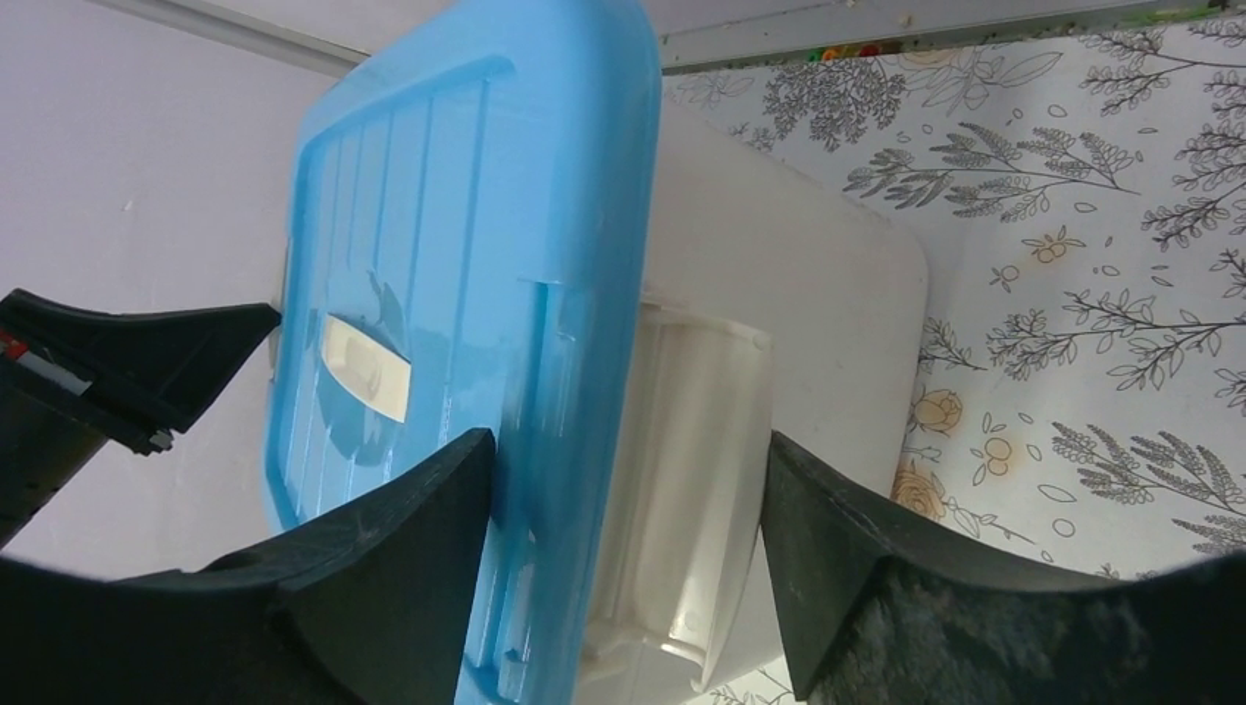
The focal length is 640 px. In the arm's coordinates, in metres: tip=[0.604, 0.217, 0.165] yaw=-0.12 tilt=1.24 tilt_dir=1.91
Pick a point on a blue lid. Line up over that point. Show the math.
Blue lid: pixel (478, 143)
Where the gripper would land: (625, 437)
Error right in the image ≈ -0.039 m
Error up in the image ≈ 0.083 m
Image right, in the arm's axes = (cos(yaw), sin(yaw)) = (cos(-0.12), sin(-0.12)) = (0.993, -0.120)
Image up, in the arm's axes = (-sin(yaw), cos(yaw)) = (0.120, 0.993)
Move = error right · image right + error up · image up = -0.039 · (0.993, -0.120) + 0.083 · (0.120, 0.993) = (-0.029, 0.087) m
New position = tip + move = (0.604, 0.217) + (-0.029, 0.087) = (0.575, 0.304) m
Distance to move = √((-0.029)² + 0.087²) = 0.092 m
Lined up to begin with (within 0.02 m)? 0.092 ≥ 0.02, so no
